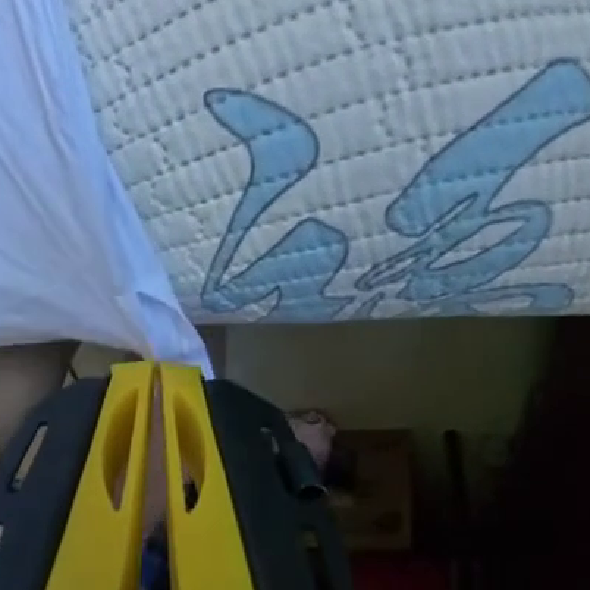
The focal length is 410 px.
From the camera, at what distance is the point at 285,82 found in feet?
0.349

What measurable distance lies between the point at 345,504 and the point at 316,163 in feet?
2.229

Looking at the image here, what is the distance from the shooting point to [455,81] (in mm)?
102

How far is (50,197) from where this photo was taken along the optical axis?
0.128m

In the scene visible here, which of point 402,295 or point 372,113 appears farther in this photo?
point 402,295

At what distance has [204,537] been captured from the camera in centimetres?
6.3

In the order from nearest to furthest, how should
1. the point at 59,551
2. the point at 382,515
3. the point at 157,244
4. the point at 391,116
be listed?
the point at 59,551, the point at 391,116, the point at 157,244, the point at 382,515

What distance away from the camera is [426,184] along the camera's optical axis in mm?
119

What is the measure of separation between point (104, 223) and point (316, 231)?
67 mm

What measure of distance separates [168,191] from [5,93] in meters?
0.065

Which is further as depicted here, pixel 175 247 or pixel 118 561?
pixel 175 247

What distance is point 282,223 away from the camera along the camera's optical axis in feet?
0.429

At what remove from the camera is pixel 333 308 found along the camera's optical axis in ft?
0.555

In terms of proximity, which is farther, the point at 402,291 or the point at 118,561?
the point at 402,291

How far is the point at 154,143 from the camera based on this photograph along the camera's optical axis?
0.384 ft

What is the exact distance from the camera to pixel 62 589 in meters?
0.046

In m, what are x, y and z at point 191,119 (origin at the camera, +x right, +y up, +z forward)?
(-0.026, 0.051, 0.113)

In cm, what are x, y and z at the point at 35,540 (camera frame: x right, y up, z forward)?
(-4.2, -4.1, 5.2)

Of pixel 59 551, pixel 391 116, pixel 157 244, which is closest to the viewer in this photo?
pixel 59 551

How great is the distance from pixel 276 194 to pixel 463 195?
54mm

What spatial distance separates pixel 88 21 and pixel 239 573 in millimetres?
141

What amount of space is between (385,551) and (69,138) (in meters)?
0.719

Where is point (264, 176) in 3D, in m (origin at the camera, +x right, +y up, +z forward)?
(-0.008, 0.034, 0.122)
